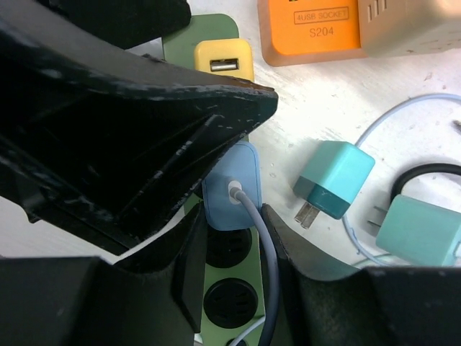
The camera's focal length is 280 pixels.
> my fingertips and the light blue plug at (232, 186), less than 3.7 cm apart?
Yes.
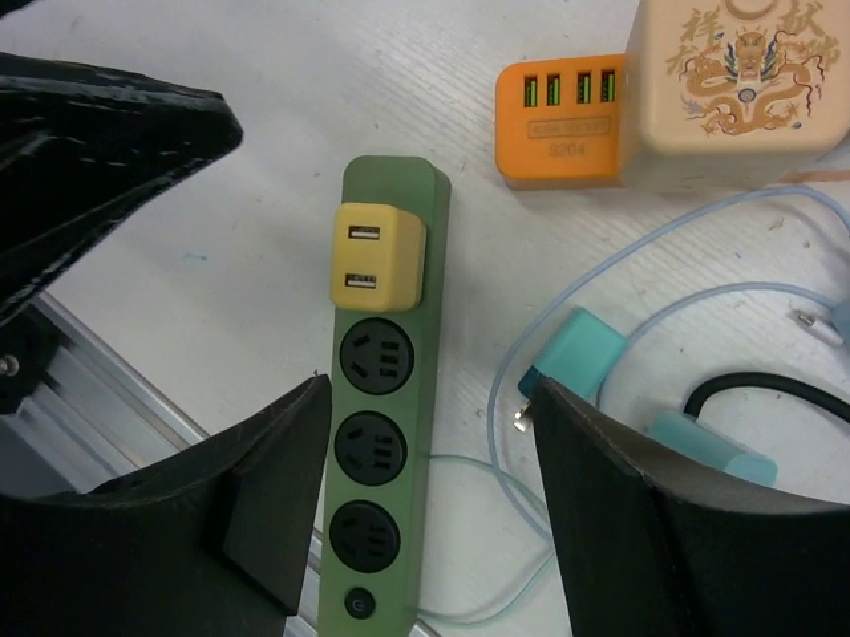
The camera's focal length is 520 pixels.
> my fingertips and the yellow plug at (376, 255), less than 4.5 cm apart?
No.
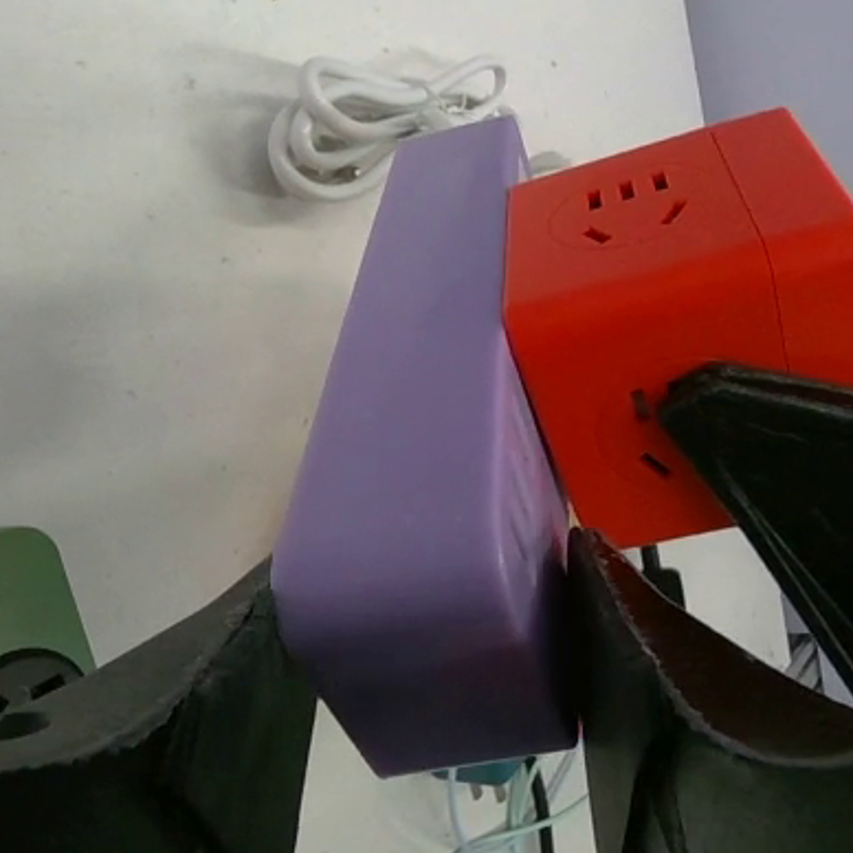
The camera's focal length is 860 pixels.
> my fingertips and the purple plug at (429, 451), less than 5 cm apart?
Yes.
